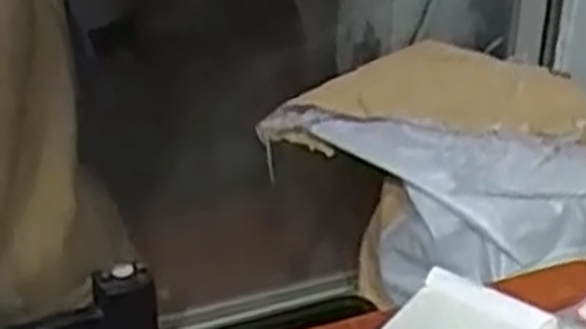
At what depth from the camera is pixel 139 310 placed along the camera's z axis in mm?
1269

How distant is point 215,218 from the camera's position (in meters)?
1.50

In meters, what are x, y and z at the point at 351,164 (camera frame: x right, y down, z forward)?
(0.076, 0.000, 1.300)

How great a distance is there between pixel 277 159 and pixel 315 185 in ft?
0.24

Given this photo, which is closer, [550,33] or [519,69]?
[519,69]

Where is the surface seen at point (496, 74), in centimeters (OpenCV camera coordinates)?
(24.6, -10.9, 119.4)

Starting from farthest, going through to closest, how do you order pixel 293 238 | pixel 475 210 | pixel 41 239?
pixel 293 238, pixel 41 239, pixel 475 210

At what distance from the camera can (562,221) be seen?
1207 mm

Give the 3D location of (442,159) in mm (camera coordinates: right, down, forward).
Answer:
(178, -6, 1180)

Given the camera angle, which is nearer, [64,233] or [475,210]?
[475,210]

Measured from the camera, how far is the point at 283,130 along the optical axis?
126.4 cm

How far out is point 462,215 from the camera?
119.9 cm

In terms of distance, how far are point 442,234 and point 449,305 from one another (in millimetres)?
607

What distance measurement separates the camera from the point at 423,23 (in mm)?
1433

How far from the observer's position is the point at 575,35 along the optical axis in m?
1.38

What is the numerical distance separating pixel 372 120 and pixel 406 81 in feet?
0.20

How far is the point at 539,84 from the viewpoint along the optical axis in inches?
46.85

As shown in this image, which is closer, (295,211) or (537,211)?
(537,211)

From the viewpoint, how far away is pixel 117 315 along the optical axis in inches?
50.13

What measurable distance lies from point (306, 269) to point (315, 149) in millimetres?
335

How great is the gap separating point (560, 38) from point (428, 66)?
10.61 inches

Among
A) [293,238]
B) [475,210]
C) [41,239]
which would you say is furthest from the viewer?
[293,238]

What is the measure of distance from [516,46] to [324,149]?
11.62 inches
